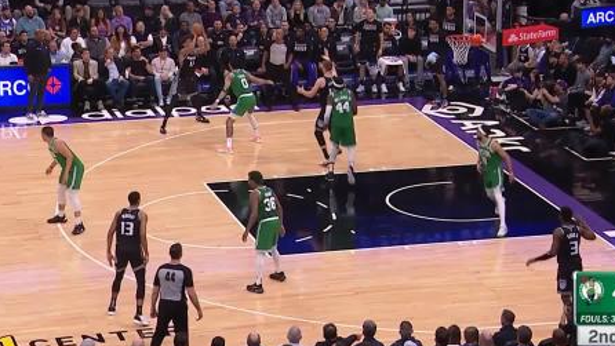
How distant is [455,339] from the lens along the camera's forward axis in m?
17.1

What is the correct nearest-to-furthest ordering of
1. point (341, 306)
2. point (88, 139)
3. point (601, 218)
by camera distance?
point (341, 306)
point (601, 218)
point (88, 139)

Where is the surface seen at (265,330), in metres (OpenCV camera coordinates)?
(-0.54, 2.01, 20.09)

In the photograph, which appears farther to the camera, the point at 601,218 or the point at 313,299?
the point at 601,218

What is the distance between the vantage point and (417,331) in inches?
791

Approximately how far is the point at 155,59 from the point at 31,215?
26.2ft

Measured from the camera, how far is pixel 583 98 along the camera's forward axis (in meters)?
30.4

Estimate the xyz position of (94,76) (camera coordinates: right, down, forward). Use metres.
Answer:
(-4.35, -1.97, 31.96)

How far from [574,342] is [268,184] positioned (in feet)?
32.1

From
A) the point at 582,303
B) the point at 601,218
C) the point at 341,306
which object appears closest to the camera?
the point at 582,303

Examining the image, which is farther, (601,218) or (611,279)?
(601,218)

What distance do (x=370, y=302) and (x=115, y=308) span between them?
11.2 feet

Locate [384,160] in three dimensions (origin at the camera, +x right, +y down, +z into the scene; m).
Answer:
(1.38, -0.22, 28.24)

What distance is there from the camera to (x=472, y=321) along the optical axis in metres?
20.4

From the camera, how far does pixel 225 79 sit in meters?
30.1

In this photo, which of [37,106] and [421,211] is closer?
[421,211]

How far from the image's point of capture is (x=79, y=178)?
23.3m

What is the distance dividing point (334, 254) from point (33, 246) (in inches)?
176

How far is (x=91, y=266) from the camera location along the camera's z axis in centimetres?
2247

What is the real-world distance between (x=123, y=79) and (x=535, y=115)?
27.7 ft

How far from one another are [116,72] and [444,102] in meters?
6.81

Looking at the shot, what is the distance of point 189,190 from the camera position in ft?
85.8

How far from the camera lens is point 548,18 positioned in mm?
36254
